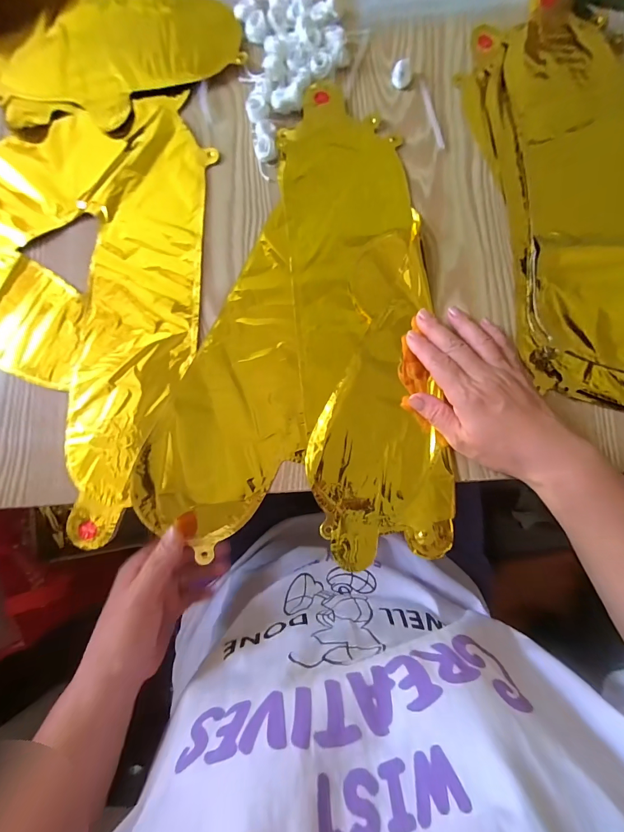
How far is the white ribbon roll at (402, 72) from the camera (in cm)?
35.5
